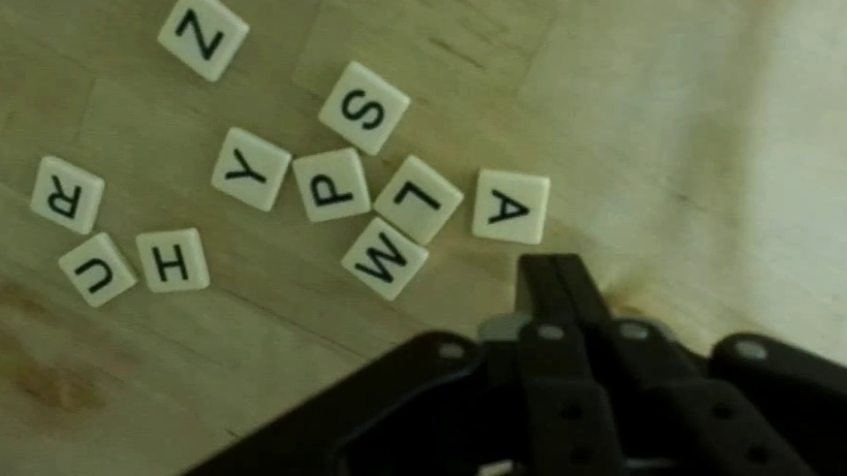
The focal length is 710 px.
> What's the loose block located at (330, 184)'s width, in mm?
About 19 mm, judging by the image.
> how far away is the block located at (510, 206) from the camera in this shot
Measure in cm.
The depth is 19.1 cm.
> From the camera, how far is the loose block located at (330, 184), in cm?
I'd say 19.7 cm.
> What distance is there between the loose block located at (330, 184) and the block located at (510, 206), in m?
Looks like 0.050 m.
